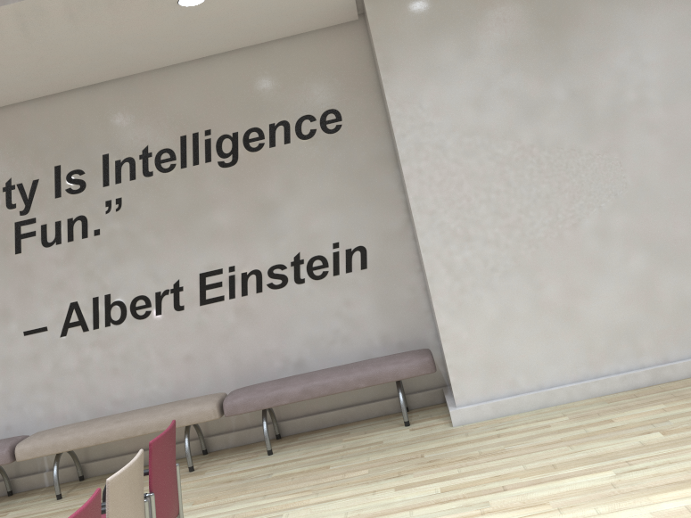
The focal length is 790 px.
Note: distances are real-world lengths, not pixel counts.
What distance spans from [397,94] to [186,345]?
300 cm

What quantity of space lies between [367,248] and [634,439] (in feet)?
9.60

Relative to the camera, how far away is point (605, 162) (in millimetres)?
6135

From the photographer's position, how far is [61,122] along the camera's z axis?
7.24m

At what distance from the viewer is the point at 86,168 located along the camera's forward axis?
725 cm

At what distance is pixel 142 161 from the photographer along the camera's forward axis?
7.21 metres

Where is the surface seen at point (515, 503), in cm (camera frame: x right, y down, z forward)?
(94, 135, 445)

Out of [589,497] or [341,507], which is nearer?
[589,497]

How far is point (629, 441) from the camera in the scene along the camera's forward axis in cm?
501

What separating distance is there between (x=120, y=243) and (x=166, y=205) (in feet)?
1.81

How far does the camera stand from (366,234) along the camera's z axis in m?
7.12

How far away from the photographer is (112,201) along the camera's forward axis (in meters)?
7.25

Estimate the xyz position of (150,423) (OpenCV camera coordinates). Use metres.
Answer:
(-1.65, 1.38, 6.73)

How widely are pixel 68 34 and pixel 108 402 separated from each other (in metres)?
3.41

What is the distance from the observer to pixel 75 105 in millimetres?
7224

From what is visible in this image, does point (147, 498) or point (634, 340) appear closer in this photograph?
point (147, 498)

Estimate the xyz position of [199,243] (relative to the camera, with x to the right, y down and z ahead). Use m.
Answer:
(-1.34, -0.14, 7.22)

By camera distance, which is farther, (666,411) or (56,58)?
(56,58)

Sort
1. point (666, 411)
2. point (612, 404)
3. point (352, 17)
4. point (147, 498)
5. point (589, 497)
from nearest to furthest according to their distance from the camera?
1. point (147, 498)
2. point (589, 497)
3. point (666, 411)
4. point (612, 404)
5. point (352, 17)

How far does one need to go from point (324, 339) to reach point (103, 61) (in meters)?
3.06

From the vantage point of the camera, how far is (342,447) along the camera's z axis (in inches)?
252

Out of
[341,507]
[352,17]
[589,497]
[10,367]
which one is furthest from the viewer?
[10,367]

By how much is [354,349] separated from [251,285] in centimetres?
109
